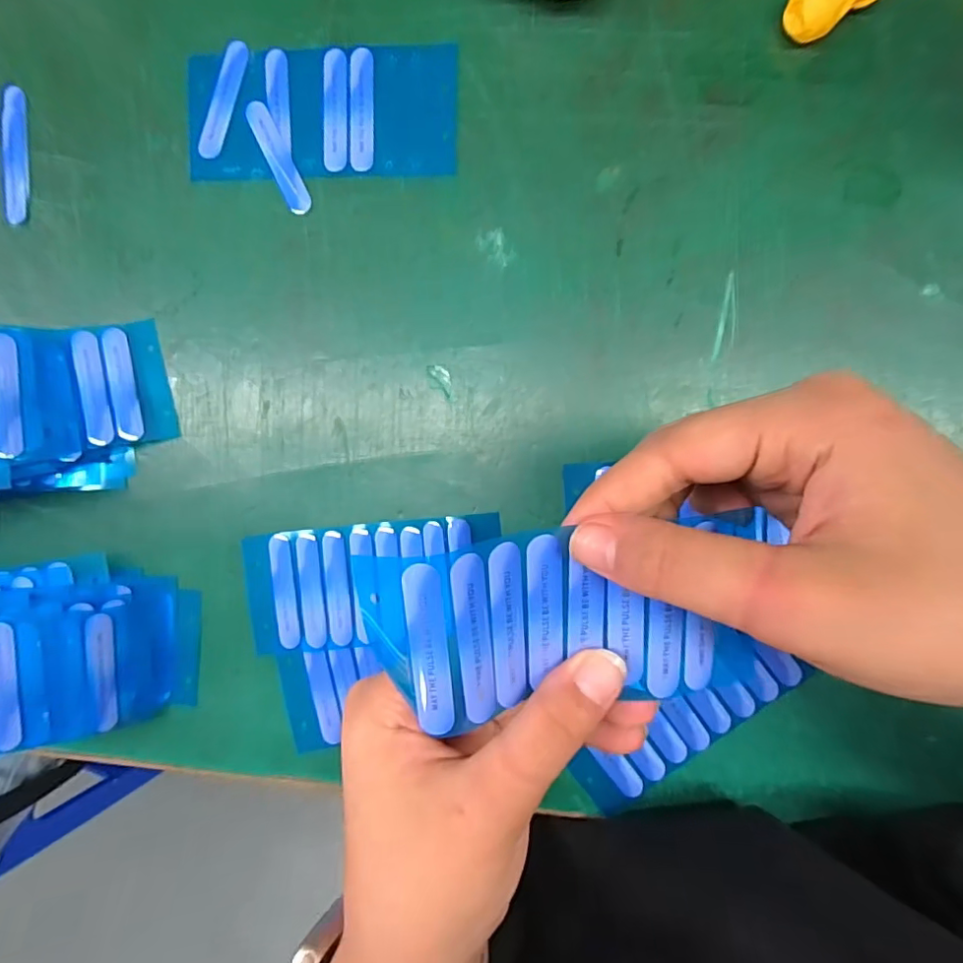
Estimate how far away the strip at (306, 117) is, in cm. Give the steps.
Endpoints: (188, 125), (456, 131)
Real size ≈ 11.8 cm
Apparent size = √((456 - 188)² + (131 - 125)²) = 268 px
Focal length ≈ 550 px
Depth = focal length × real size / apparent size = 550 × 11.8 / 268 = 24.2 cm
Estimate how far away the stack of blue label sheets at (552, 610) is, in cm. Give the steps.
Endpoints: (404, 694), (737, 634)
Real size ≈ 9.6 cm
Apparent size = √((737 - 404)² + (694 - 634)²) = 338 px
Depth = focal length × real size / apparent size = 550 × 9.6 / 338 = 15.6 cm
